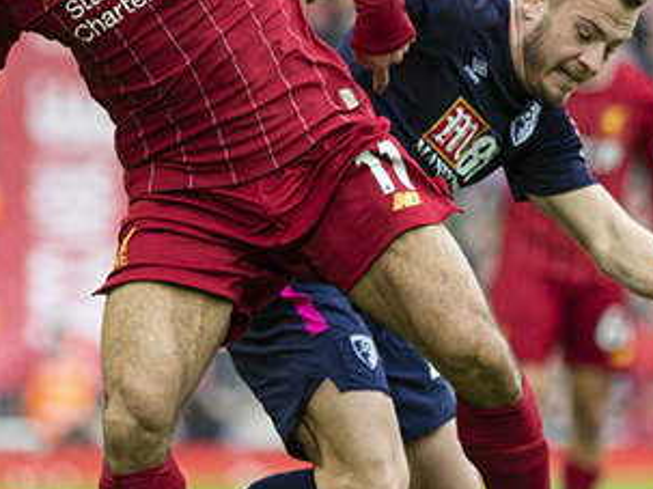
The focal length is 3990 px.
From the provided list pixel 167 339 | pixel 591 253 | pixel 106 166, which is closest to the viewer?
pixel 167 339

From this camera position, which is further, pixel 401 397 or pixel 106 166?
pixel 106 166

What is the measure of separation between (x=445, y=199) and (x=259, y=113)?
74cm

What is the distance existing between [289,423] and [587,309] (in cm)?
751

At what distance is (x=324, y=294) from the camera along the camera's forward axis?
1149cm

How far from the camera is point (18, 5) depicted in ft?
33.6

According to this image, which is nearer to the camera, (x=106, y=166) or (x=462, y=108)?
(x=462, y=108)

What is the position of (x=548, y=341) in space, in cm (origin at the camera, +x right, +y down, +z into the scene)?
(103, 45, 1854)

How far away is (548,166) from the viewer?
11.7 meters

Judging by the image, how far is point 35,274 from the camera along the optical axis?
3812 centimetres

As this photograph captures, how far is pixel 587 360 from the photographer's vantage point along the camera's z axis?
18583 mm

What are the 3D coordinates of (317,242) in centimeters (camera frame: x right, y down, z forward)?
(-2, -1, 1029)

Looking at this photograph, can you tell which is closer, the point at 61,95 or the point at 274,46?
the point at 274,46

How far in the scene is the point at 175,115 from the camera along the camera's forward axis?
33.9 feet

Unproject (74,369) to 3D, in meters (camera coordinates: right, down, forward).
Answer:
(-2.26, 1.12, 35.82)

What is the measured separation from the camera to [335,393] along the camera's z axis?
10977 millimetres

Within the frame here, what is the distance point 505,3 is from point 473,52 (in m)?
0.36

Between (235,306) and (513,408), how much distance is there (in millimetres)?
880

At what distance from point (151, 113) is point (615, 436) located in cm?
2531

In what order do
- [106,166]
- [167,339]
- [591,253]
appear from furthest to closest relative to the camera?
[106,166]
[591,253]
[167,339]

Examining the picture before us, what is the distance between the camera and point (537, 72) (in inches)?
443

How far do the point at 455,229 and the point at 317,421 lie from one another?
24.6 meters

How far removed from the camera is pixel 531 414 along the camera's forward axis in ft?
35.9
